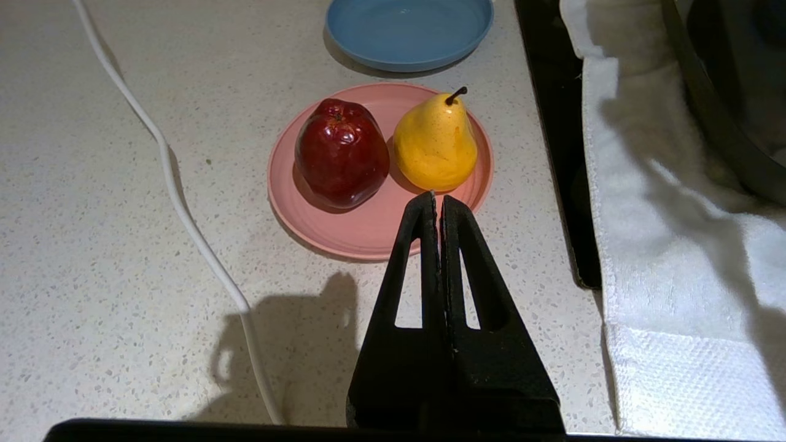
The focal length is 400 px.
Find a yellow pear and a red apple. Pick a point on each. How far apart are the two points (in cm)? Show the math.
Yellow pear: at (436, 143), depth: about 29.5 cm
Red apple: at (341, 153), depth: about 28.1 cm
Gap in the image plane: about 7.0 cm
Depth gap = 29.5 - 28.1 = 1.4 cm
Total distance = sqrt(gap in the image plane^2 + depth gap^2) = sqrt(7.0^2 + 1.4^2) = 7.1 cm
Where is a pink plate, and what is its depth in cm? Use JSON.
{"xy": [368, 227], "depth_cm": 32.8}
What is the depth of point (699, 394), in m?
0.253
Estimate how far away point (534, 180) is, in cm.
35.8
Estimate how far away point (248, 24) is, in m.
0.504
